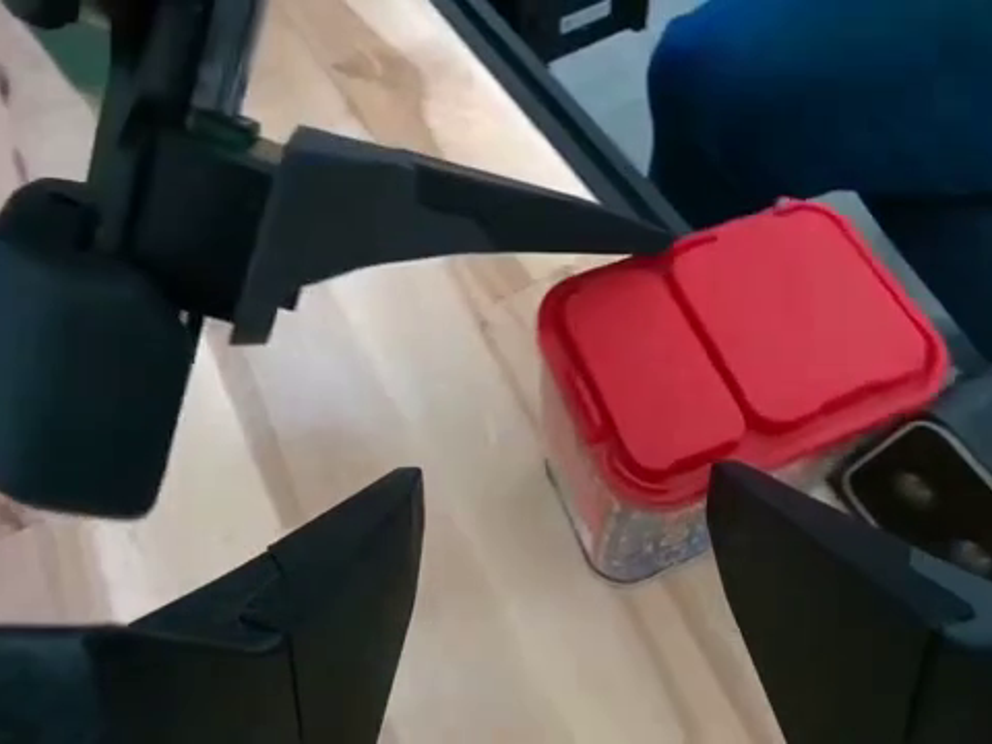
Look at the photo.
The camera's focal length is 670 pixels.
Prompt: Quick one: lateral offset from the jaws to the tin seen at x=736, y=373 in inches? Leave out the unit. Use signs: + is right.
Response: +1.1

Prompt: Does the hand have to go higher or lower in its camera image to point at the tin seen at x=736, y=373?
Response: up

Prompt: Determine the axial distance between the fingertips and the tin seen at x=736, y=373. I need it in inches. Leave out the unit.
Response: 0.4

